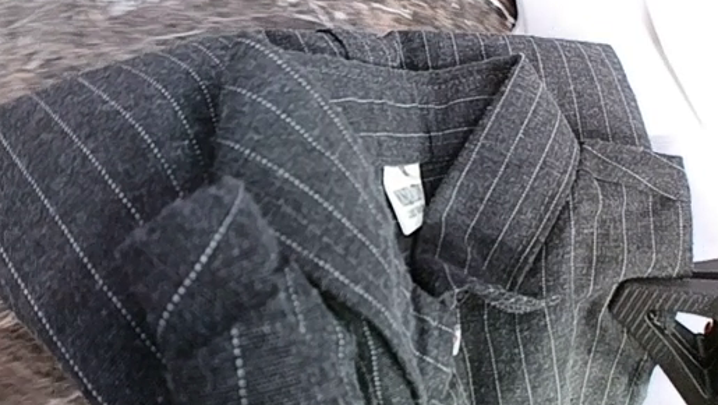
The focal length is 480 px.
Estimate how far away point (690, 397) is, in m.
0.15
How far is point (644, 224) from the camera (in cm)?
15.3
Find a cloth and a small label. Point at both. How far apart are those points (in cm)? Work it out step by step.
Cloth: pixel (405, 374), depth: about 10.9 cm
Small label: pixel (402, 180), depth: about 17.1 cm
Difference across the image: about 5.2 cm
Depth difference = 17.1 - 10.9 = 6.2 cm
Total distance = sqrt(difference across the image^2 + depth difference^2) = sqrt(5.2^2 + 6.2^2) = 8.1 cm
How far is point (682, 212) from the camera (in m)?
0.15
